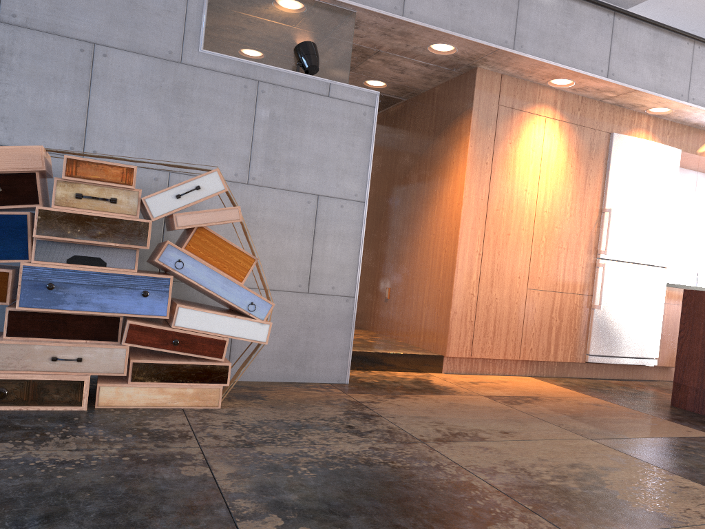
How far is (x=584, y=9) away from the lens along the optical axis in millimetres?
5174

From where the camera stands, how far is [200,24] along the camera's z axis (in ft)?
12.9

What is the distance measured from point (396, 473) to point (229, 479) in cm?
70

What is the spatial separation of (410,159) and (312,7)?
7.55ft

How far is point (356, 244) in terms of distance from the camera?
4.44m

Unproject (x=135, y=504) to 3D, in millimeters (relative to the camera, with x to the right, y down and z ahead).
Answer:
(-792, 738, 1986)

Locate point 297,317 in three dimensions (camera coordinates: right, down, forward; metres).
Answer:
(-0.57, 0.28, 4.29)

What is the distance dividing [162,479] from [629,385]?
4.91m

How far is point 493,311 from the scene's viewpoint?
555 centimetres

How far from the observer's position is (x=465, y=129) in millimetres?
5427

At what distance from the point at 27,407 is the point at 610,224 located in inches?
200

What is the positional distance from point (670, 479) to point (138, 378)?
2692 millimetres

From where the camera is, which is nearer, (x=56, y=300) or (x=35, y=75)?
(x=56, y=300)

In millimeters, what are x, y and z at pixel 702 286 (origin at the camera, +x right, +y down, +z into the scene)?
(4133, 107, 7774)

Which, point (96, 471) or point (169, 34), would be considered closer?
point (96, 471)

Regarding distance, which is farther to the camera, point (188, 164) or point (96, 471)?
point (188, 164)

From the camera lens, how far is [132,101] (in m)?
3.78

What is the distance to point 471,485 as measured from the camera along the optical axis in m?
2.52

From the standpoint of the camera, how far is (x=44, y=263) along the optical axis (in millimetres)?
3022

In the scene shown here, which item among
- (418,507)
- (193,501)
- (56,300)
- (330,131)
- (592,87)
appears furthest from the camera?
(592,87)

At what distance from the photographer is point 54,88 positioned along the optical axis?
11.8 ft

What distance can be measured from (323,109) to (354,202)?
2.27 feet

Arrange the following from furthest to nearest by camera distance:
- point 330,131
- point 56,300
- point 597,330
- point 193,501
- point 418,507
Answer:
point 597,330
point 330,131
point 56,300
point 418,507
point 193,501
